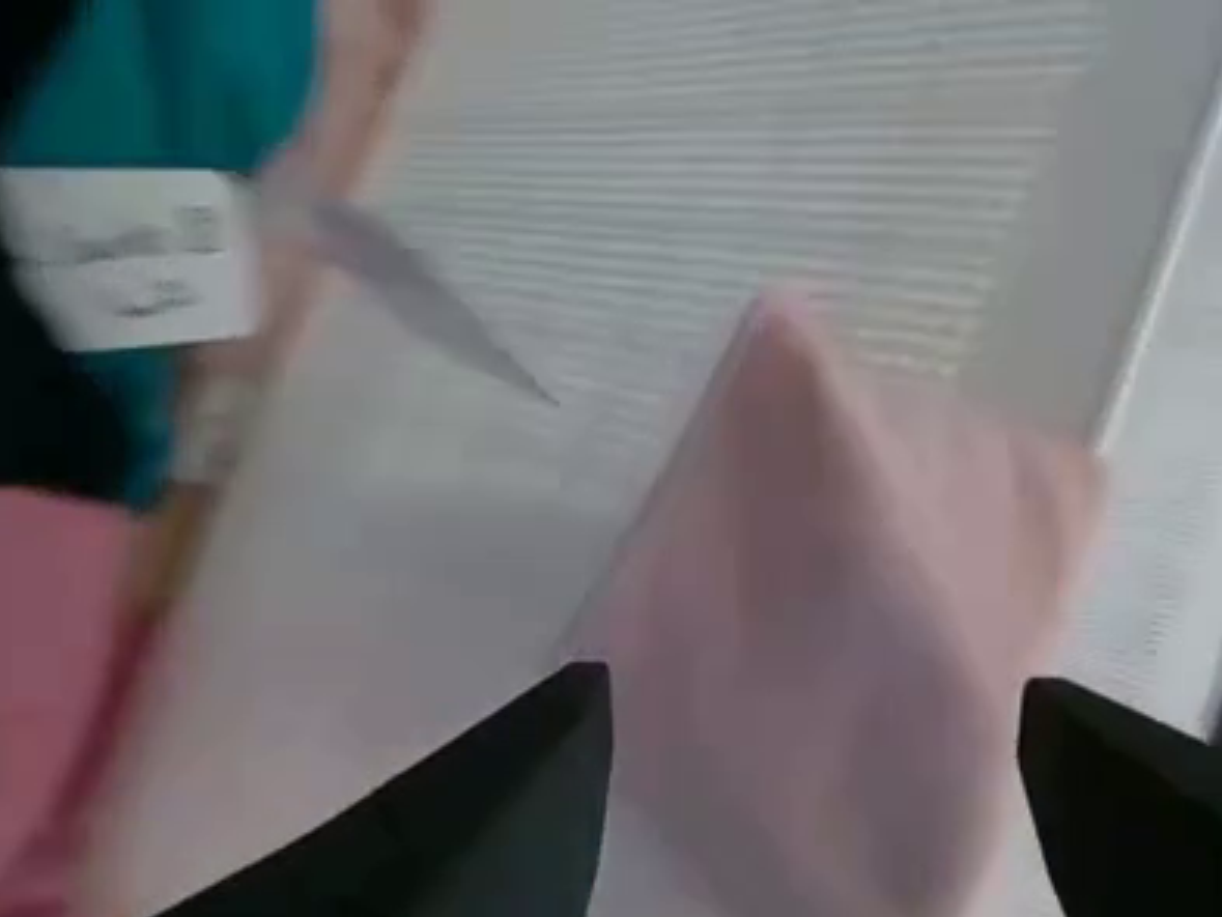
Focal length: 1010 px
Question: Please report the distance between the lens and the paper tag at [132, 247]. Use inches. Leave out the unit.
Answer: 7.9

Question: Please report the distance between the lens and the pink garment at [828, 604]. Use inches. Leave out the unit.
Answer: 5.7

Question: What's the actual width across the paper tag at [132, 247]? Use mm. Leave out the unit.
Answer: 46

